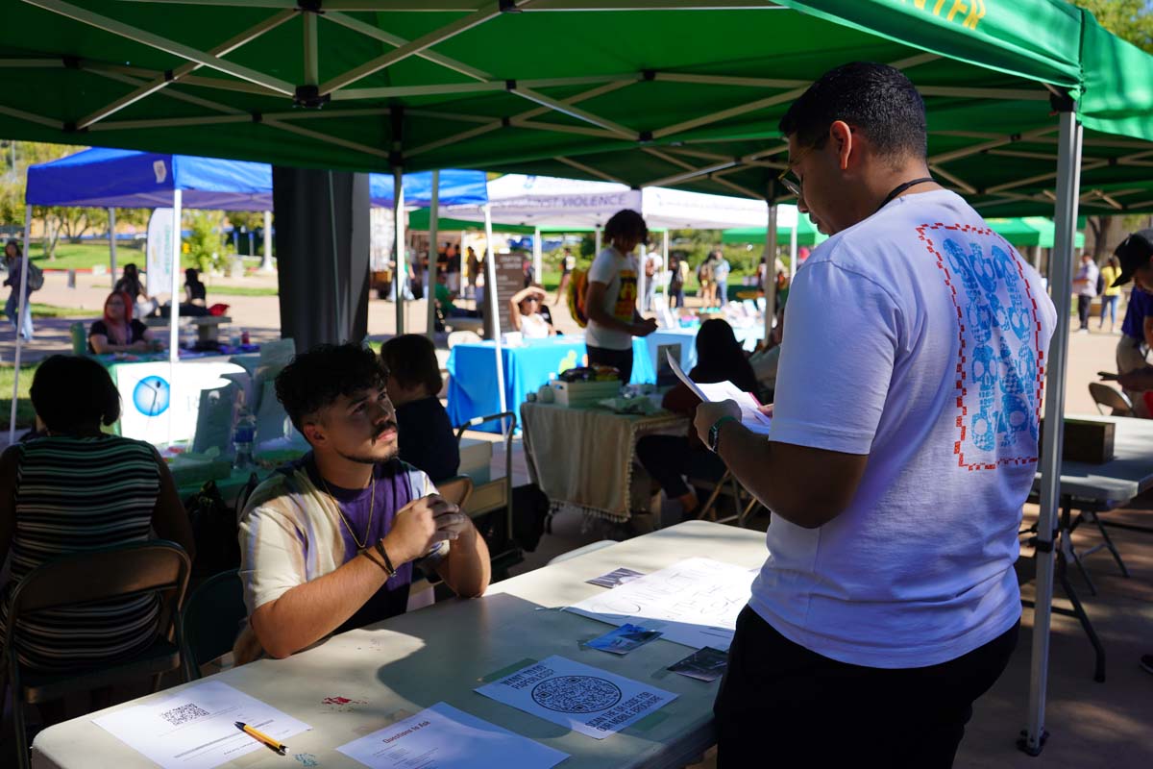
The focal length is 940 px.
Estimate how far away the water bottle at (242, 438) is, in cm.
390.0
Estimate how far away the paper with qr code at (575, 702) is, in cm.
154.0
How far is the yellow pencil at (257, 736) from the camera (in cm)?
136.8
